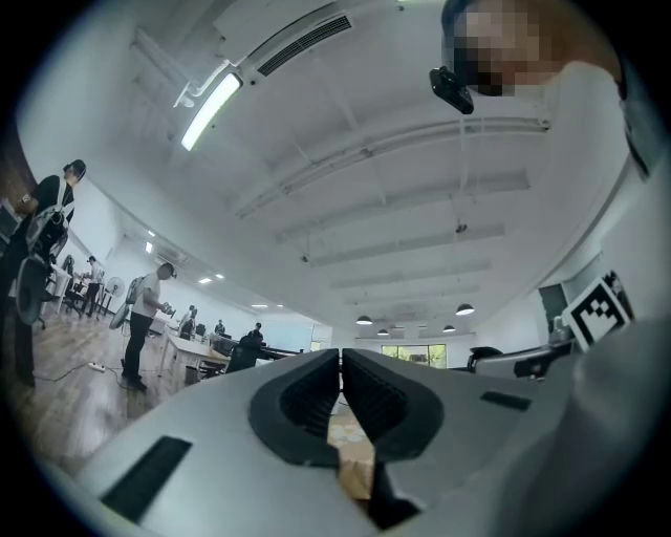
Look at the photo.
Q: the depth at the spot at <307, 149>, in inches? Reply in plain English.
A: In this image, the depth of the spot at <307, 149> is roughly 76.6 inches.
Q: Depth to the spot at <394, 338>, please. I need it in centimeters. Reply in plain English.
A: The range from the camera to the spot at <394, 338> is 628.9 centimeters.
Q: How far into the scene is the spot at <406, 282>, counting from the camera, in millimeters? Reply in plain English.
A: From the lens, the spot at <406, 282> is about 5118 millimeters away.
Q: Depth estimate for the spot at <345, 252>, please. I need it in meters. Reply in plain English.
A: The estimated depth of the spot at <345, 252> from the camera is 4.389 meters.
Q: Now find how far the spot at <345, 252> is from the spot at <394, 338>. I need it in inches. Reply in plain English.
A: The segment joining the spot at <394, 338> and the spot at <345, 252> has a length of 179.7 inches.
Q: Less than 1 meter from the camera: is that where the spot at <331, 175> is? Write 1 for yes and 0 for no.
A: 0
